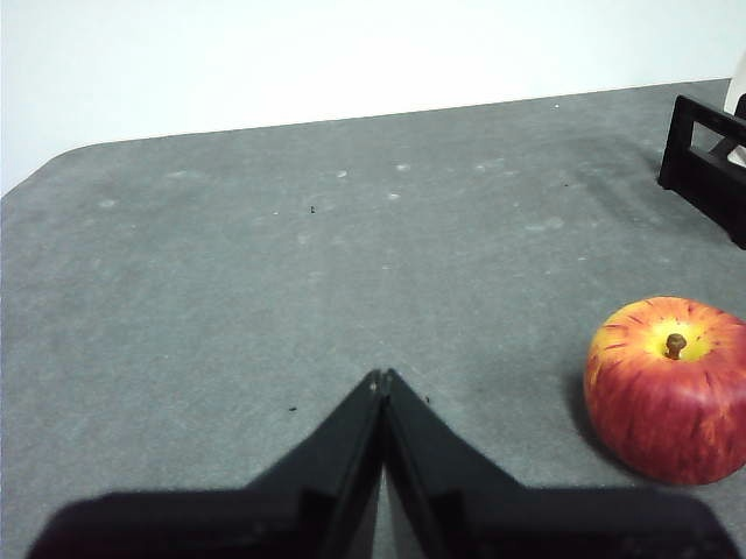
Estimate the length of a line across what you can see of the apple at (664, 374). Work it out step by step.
Physical size ≈ 7.7 cm
Endpoints: (664, 297), (664, 481)
Apparent size = 481 − 297 = 184 px
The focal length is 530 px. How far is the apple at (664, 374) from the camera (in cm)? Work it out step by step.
Distance from the camera = focal length × physical size / apparent size = 530 × 7.7 / 184 = 22.2 cm
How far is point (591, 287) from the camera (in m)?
0.354
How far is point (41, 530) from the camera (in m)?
0.237
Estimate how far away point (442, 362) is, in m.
0.305
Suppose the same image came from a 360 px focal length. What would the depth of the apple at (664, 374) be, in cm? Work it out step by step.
Distance from the camera = focal length × physical size / apparent size = 360 × 7.7 / 184 = 15.1 cm
